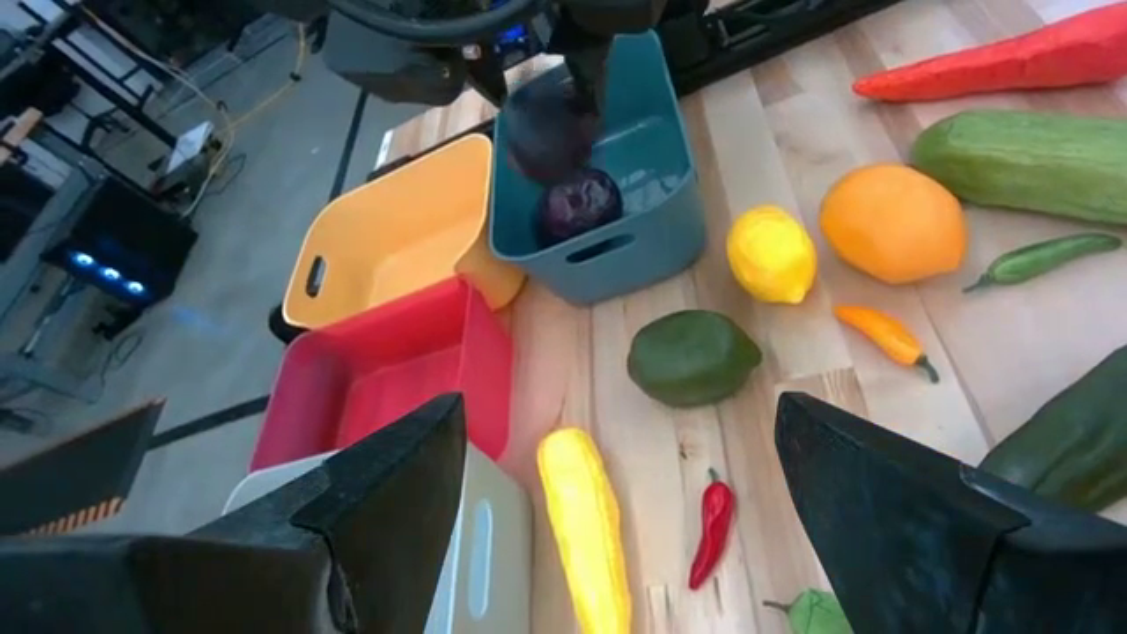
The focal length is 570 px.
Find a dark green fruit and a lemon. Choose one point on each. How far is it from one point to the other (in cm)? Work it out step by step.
Dark green fruit: pixel (694, 354), depth ≈ 31.8 cm
Lemon: pixel (772, 252), depth ≈ 32.8 cm
Gap in the image plane ≈ 7.5 cm
Depth gap = 32.8 - 31.8 = 1.0 cm
Distance = √(gap in the image plane² + depth gap²) = √(7.5² + 1.0²) = 7.6 cm
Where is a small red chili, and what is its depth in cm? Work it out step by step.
Position in the image: (714, 525)
Edges: (705, 582), (722, 481)
Size in pixels = √((722 - 705)² + (582 - 481)²) = 102 px
Real size ≈ 5.1 cm
Distance = focal length × real size / size in pixels = 570 × 5.1 / 102 = 28.5 cm
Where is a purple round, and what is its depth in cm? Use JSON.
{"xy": [578, 203], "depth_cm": 41.7}
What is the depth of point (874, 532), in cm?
7.7
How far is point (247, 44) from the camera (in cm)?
470.5
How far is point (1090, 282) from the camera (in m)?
0.28
